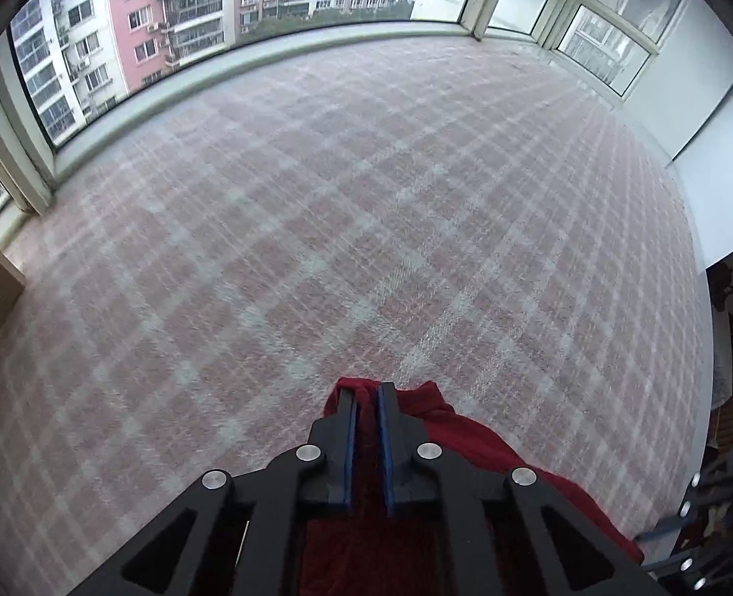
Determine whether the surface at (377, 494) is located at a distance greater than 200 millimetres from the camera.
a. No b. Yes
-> a.
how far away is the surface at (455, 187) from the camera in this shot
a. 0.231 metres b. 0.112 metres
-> a.
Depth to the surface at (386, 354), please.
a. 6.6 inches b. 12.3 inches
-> a.
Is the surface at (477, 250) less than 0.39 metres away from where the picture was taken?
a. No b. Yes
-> b.
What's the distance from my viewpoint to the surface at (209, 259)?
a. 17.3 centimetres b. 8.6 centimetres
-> a.
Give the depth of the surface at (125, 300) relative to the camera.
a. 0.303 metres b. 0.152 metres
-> b.
